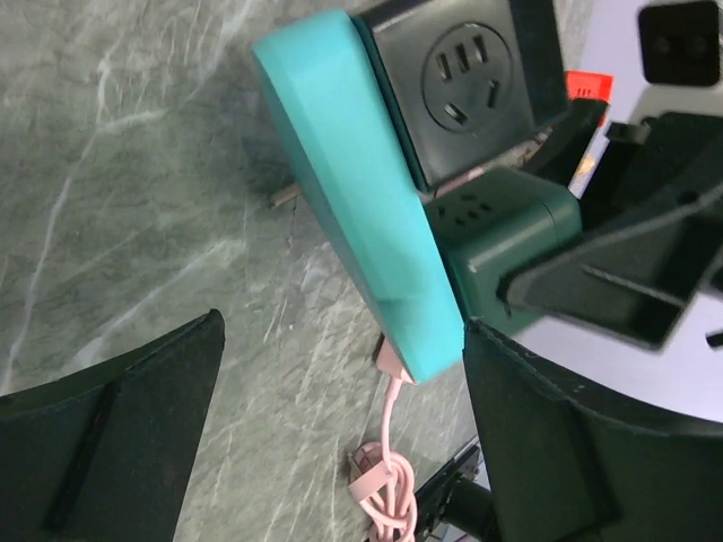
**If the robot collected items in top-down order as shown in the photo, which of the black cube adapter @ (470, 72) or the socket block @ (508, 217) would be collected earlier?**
the black cube adapter

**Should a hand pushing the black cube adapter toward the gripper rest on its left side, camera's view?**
no

